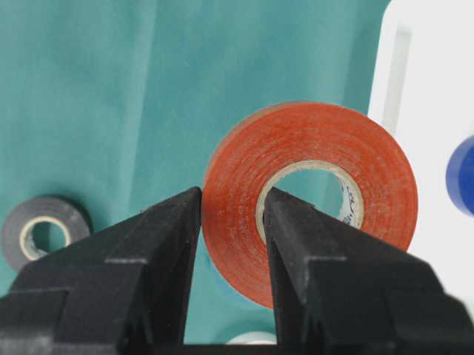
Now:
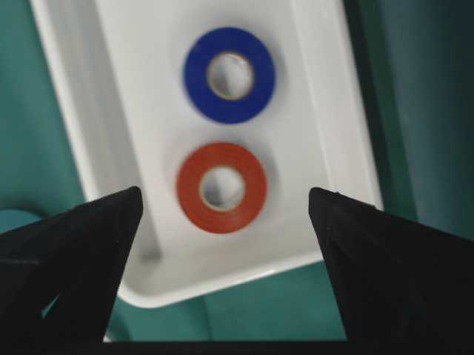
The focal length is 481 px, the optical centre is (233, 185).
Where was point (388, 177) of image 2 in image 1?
out of view
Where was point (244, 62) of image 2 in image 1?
out of view
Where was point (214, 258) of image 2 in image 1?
hidden
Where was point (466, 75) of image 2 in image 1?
out of view
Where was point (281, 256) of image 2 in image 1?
out of view
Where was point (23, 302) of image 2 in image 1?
on the gripper
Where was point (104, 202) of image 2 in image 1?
on the gripper
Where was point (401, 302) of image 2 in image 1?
on the gripper
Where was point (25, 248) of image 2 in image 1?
on the gripper
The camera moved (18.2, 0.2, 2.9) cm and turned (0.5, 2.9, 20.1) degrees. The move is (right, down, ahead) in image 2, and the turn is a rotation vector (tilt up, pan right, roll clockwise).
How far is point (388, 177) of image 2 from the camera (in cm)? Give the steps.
Match in image 1: out of view, so can't triangulate
Estimated depth ~ 42.8 cm
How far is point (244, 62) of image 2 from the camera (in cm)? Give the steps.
Match in image 1: out of view, so can't triangulate
Estimated depth ~ 37.4 cm
